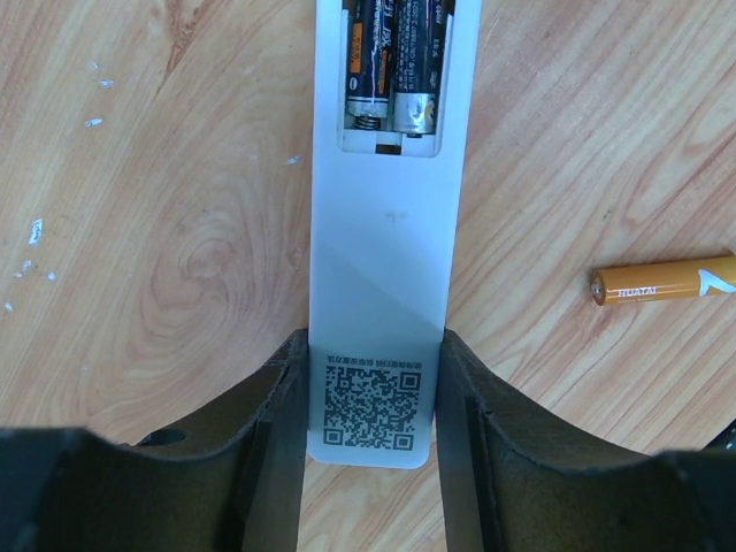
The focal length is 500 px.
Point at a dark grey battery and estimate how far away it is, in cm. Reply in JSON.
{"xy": [419, 56], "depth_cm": 10.8}
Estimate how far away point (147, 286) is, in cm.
14.8
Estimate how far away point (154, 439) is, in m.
0.070
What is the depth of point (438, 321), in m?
0.127
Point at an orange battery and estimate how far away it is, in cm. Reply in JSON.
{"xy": [727, 275], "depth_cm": 13.4}
